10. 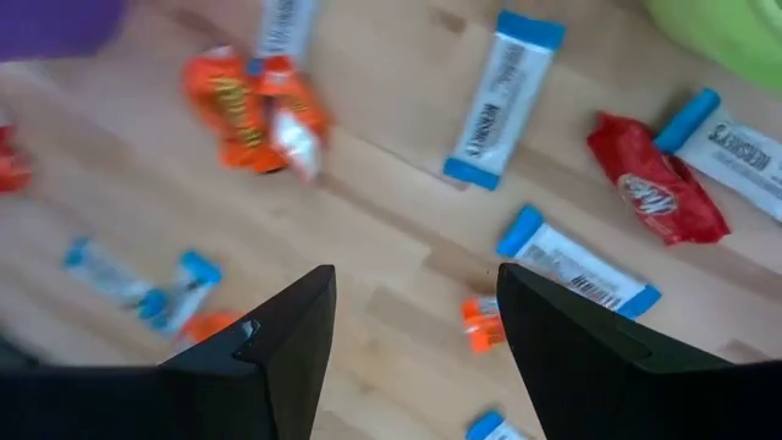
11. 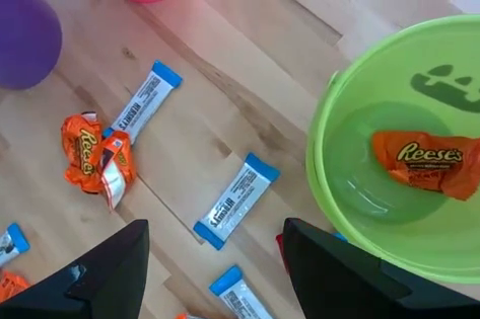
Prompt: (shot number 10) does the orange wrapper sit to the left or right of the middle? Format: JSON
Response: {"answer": "left"}

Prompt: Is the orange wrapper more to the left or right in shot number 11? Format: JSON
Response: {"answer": "right"}

